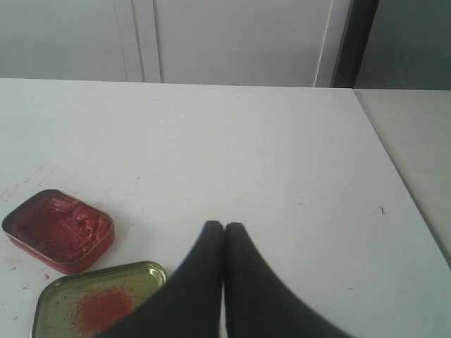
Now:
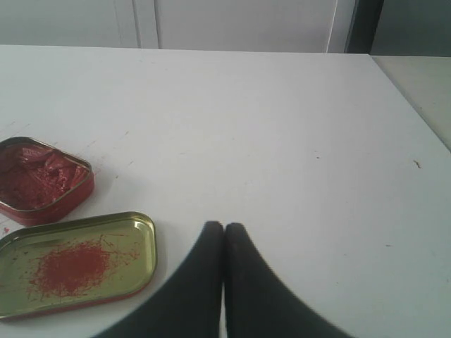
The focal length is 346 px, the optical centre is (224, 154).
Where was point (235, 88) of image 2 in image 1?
[230, 128]
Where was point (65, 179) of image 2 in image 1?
[91, 230]
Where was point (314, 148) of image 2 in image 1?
[297, 193]
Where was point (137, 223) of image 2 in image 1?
[151, 270]
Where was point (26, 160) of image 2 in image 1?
[57, 210]
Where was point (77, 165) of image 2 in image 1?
[100, 216]
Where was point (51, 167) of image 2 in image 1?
[78, 218]
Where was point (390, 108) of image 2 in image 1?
[365, 151]
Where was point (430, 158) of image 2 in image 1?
[394, 204]
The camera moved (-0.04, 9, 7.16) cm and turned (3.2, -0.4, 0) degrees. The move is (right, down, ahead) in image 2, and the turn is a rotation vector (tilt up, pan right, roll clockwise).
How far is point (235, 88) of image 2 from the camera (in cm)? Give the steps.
Match in image 1: (230, 128)
Lens distortion: small
With the camera's turn undone = (230, 128) rotated by (-3.2, 0.4, 0) degrees = (232, 147)
Parallax in y = 147 - 88 = 59 px
Pixels from centre = 147 - 154 = -7 px
Depth = (focal length · move down - pixels from centre · move ahead) / parallax = (346 · 9 - (-7) · 7.16) / 59 = (3114 - (-50.12)) / 59 = 3164.12 / 59 = 53.6 cm
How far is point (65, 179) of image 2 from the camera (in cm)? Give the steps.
Match in image 1: (91, 230)
Lens distortion: small
With the camera's turn undone = (91, 230) rotated by (-3.2, 0.4, 0) degrees = (92, 250)
Parallax in y = 250 - 179 = 71 px
Pixels from centre = 250 - 154 = 96 px
Depth = (focal length · move down - pixels from centre · move ahead) / parallax = (346 · 9 - 96 · 7.16) / 71 = (3114 - 687.36) / 71 = 2426.64 / 71 = 34.2 cm
